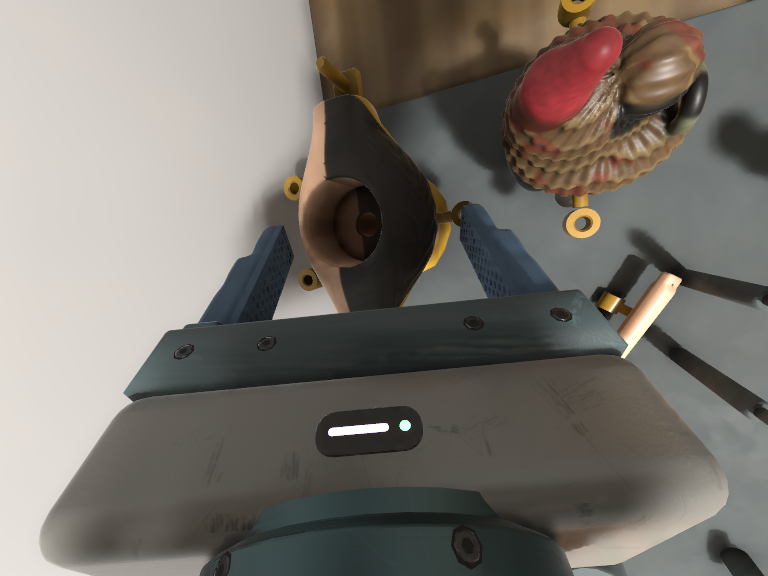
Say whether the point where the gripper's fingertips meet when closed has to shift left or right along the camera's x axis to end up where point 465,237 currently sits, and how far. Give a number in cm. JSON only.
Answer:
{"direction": "right", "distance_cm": 4.6}

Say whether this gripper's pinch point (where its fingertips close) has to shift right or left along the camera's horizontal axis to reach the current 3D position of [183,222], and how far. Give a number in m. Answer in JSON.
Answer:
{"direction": "left", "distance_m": 0.106}

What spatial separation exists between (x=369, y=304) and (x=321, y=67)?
10.7cm

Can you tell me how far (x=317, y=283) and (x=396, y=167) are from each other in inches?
3.80

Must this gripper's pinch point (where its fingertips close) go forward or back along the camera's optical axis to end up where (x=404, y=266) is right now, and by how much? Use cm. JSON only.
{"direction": "back", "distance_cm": 1.8}

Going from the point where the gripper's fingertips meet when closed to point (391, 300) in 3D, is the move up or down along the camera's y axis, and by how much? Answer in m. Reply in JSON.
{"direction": "down", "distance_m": 0.036}

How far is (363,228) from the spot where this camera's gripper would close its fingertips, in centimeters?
1.9

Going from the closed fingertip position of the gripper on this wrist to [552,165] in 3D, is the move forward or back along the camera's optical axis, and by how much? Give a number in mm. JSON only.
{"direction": "back", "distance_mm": 20}

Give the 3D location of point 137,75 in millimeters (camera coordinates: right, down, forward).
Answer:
(-123, -106, 150)

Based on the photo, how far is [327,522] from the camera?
0.128 feet

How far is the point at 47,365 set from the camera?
0.373 ft

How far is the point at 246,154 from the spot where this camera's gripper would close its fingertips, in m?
0.123

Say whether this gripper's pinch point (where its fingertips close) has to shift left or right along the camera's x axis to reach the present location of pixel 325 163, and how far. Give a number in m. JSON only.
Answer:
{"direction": "left", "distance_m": 0.021}

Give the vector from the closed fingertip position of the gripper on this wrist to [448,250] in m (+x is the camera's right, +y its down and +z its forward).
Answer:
(0.065, -0.004, 0.115)

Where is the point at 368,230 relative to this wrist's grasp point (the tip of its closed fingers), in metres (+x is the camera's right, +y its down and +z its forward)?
(-0.004, -0.005, 0.023)

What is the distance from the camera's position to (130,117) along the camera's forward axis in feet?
0.477

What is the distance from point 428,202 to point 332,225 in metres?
0.058

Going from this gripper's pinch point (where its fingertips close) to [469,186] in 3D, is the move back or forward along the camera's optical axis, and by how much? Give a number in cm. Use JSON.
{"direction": "forward", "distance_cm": 9.9}

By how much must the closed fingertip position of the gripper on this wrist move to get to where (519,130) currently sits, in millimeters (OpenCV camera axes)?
(65, -39, -29)

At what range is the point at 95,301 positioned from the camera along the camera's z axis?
128 millimetres
